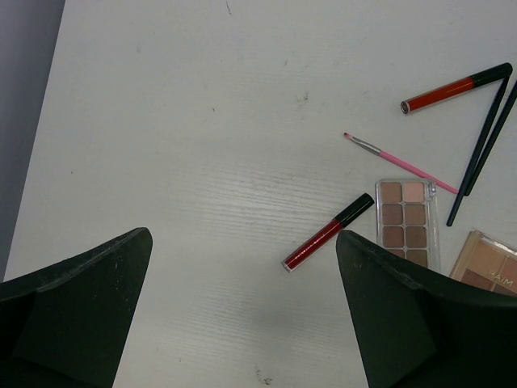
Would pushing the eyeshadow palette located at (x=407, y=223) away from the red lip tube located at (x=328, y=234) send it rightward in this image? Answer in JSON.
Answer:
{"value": "yes"}
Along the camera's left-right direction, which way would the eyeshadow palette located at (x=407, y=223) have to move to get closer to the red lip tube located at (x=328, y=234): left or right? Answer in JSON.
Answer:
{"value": "left"}
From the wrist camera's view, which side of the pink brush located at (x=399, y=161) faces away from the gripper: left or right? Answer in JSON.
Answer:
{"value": "right"}
